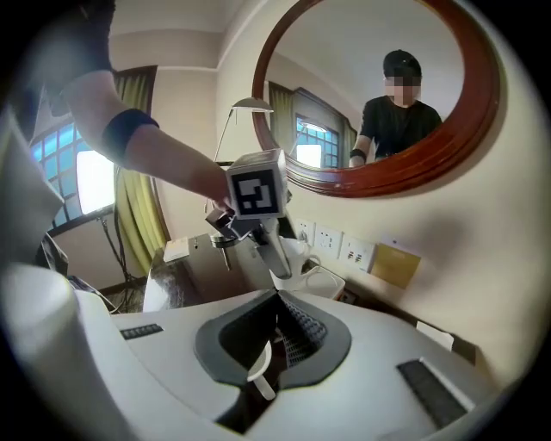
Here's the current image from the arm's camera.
The point at (x=316, y=108) is at a depth of 28.0 cm.
The point at (x=262, y=249) is at a depth of 18.8 cm.
The point at (x=307, y=226) is at a depth of 43.3 cm.
The point at (x=281, y=169) is at a depth of 14.4 cm.
